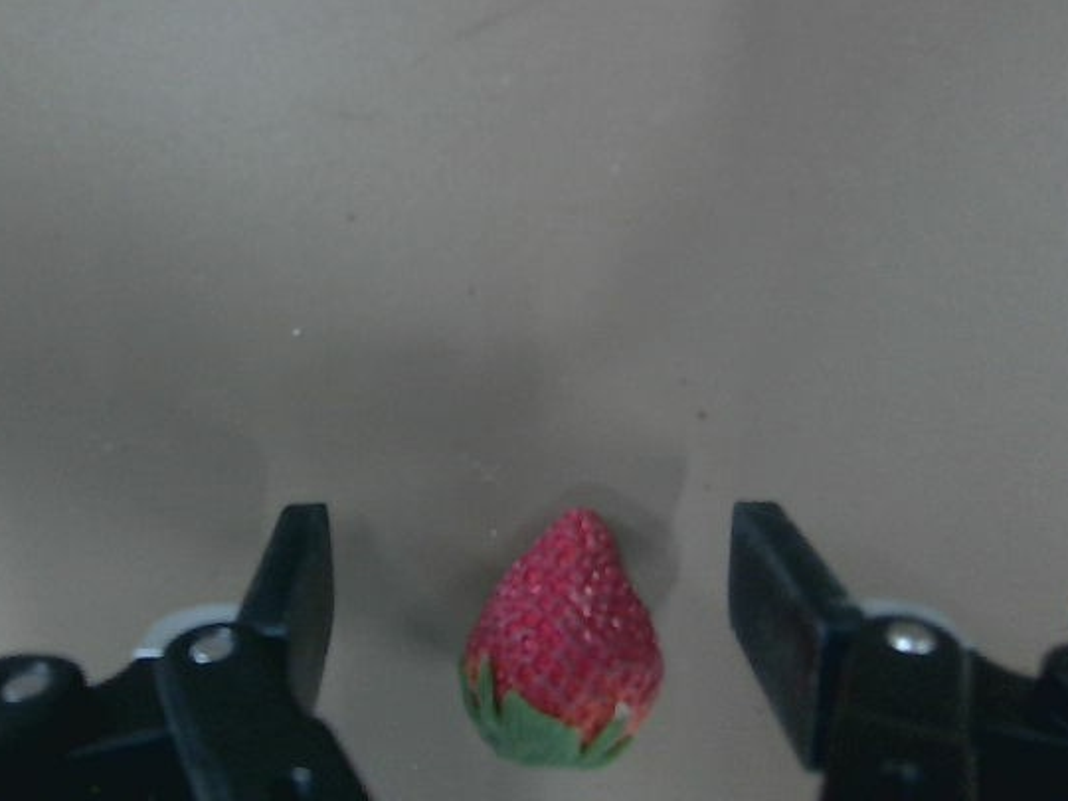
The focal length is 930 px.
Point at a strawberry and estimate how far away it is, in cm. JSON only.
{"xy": [560, 663], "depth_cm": 13.8}
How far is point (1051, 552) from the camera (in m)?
0.161
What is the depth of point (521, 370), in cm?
14.7
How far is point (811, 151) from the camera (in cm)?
13.3
